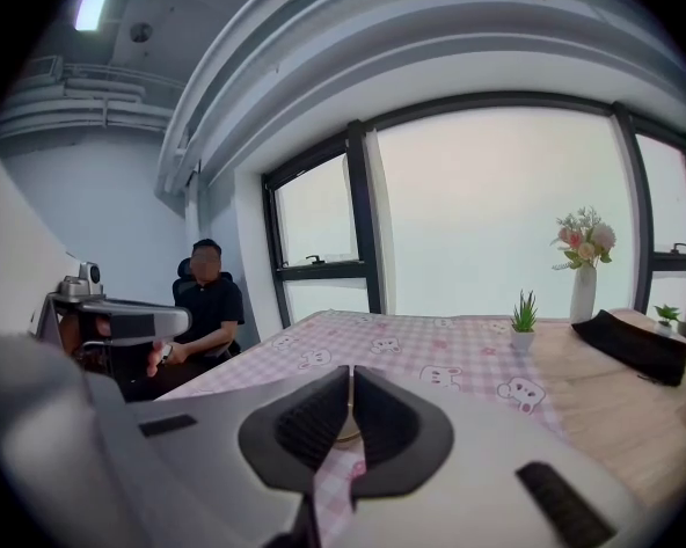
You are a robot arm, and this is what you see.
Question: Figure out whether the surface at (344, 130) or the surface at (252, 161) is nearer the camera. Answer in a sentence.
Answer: In the depth comparison of the surface at (252, 161) and the surface at (344, 130), the closer one is the surface at (344, 130).

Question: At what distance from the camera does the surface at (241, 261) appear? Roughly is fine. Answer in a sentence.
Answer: The surface at (241, 261) appears at a camera distance of 1.3 metres.

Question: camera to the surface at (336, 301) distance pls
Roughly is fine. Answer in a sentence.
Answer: The photo places the surface at (336, 301) at a depth of 1.3 metres.

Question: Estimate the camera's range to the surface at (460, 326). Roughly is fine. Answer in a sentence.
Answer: By my estimate, the surface at (460, 326) is 0.5 metres from the camera.

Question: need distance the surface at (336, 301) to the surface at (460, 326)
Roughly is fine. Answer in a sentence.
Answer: The actual distance between the surface at (336, 301) and the surface at (460, 326) is close to 0.9 metres.

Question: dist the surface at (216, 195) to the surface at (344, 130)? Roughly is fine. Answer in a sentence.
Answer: A straight line from the surface at (216, 195) to the surface at (344, 130) would be 1.4 metres long.

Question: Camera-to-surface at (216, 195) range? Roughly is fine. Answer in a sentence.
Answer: The distance between the lens and the surface at (216, 195) is 1.5 metres.

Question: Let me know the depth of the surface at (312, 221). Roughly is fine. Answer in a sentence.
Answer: The scene depth at the surface at (312, 221) is 1.3 metres.

